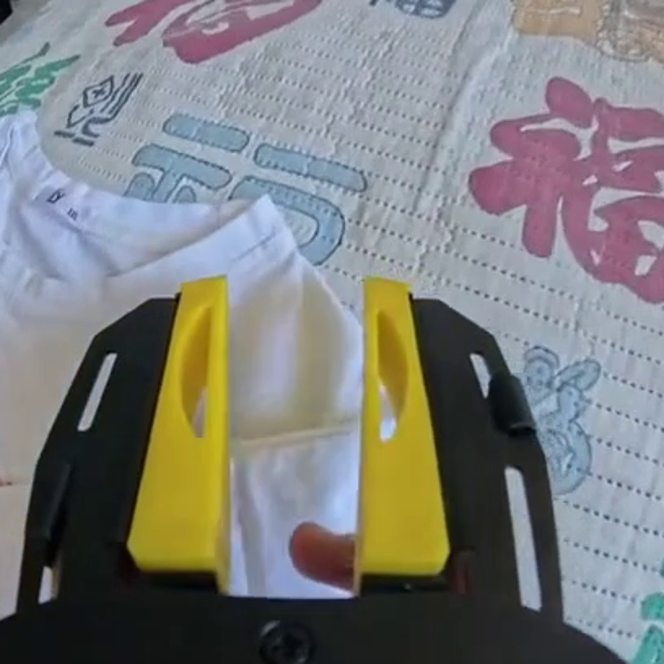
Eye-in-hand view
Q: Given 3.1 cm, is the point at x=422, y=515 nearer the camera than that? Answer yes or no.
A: No.
